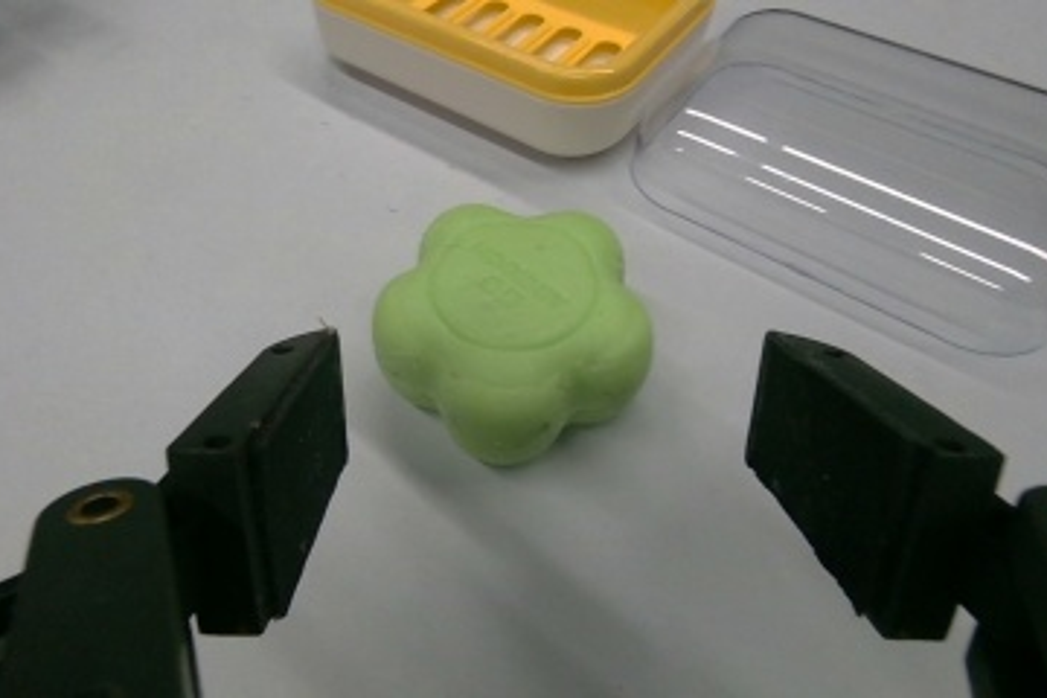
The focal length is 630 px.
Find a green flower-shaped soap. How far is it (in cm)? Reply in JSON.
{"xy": [513, 330], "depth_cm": 13.5}
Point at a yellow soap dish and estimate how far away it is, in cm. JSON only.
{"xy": [519, 53], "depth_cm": 19.0}
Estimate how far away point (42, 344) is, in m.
0.178
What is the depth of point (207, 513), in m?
0.067
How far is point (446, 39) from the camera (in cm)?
20.0
